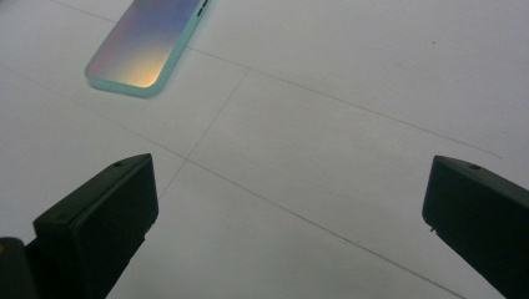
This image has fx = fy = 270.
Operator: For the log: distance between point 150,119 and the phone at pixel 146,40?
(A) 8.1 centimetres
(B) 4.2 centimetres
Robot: A
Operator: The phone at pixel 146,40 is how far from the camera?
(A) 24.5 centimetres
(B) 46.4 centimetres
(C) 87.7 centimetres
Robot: A
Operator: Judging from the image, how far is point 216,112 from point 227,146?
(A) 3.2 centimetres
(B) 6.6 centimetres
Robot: A
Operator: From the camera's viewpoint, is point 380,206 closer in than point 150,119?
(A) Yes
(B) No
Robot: A
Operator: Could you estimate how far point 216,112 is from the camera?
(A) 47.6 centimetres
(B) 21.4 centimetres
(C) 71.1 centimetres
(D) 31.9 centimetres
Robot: B
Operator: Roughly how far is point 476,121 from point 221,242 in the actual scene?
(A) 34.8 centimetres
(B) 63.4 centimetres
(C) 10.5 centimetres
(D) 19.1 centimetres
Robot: D
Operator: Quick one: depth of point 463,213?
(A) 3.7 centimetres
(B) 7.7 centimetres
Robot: B
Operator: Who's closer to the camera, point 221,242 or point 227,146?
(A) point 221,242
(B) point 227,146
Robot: A
